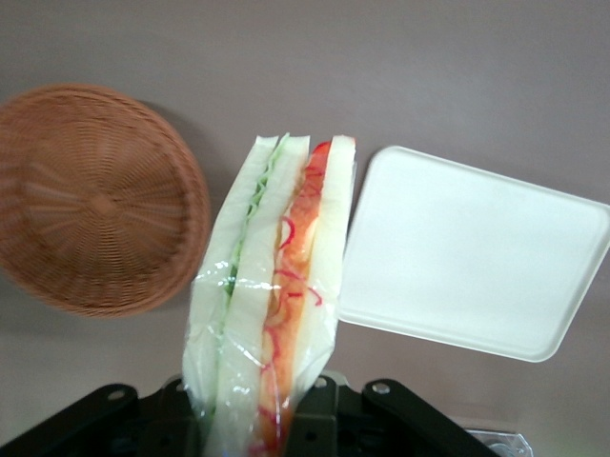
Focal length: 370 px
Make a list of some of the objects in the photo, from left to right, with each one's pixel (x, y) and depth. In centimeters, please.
- brown wicker basket: [105, 208], 49.3 cm
- white rectangular tray: [440, 250], 53.8 cm

